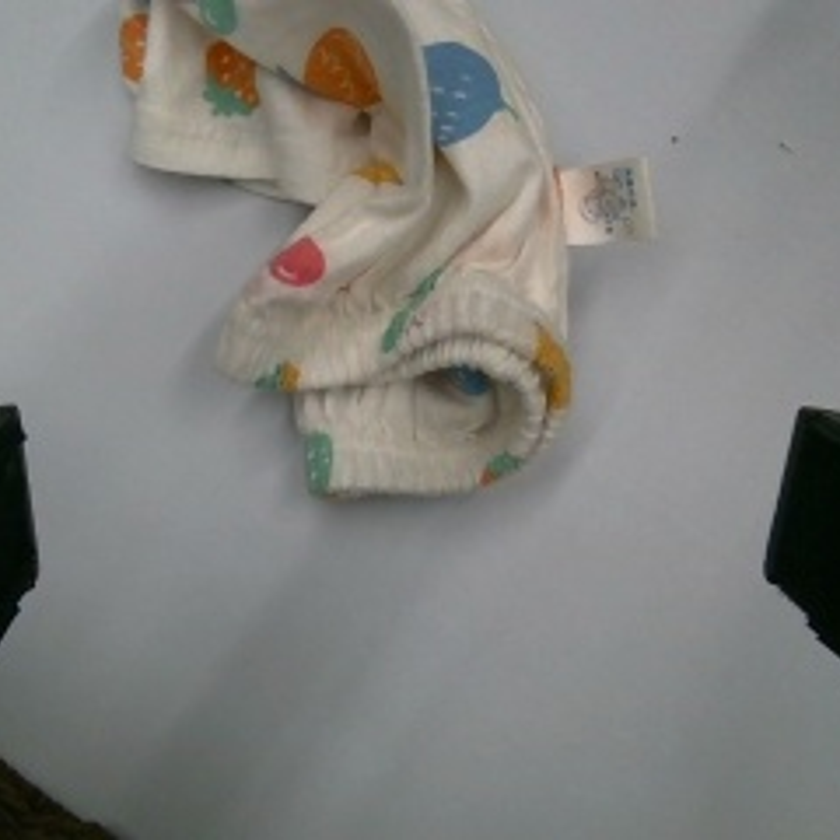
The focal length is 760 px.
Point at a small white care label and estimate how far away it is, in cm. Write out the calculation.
Pixel: (607, 190)
Edge pixels: (601, 166), (613, 239)
Size in pixels = √((613 - 601)² + (239 - 166)²) = 74 px
Actual size ≈ 1.9 cm
Distance from the camera = focal length · actual size / size in pixels = 760 · 1.9 / 74 = 19.5 cm
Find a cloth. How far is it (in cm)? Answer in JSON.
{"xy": [351, 103], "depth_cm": 20.1}
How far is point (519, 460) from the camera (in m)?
0.188
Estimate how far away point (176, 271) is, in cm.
22.1
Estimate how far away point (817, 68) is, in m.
0.241
